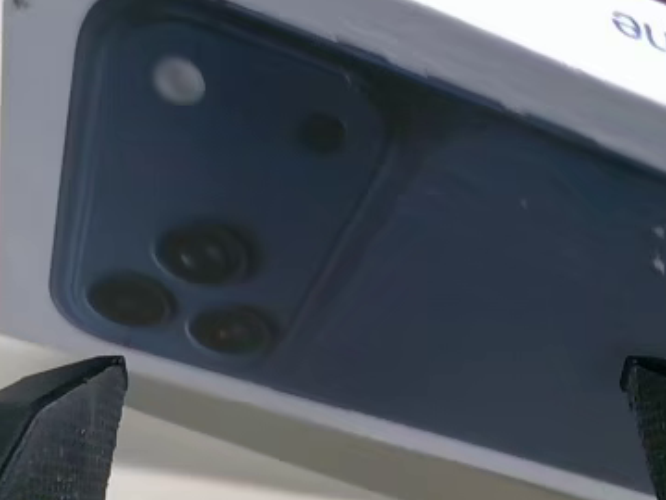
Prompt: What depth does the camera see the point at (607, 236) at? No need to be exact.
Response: 13cm, roughly.

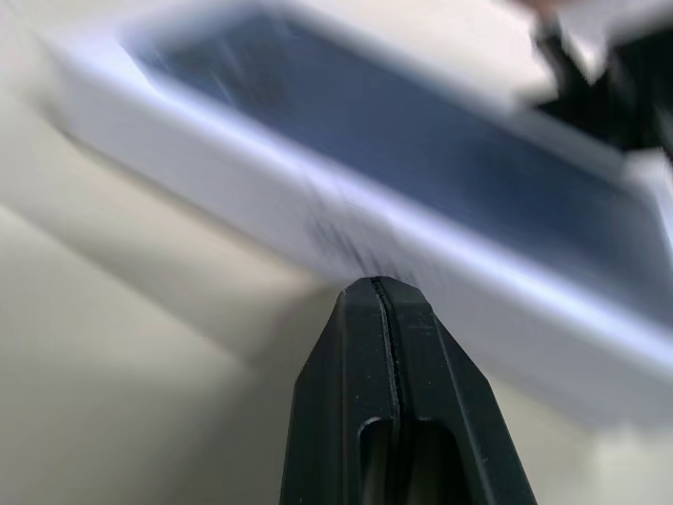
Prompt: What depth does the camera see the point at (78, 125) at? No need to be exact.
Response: 11cm, roughly.

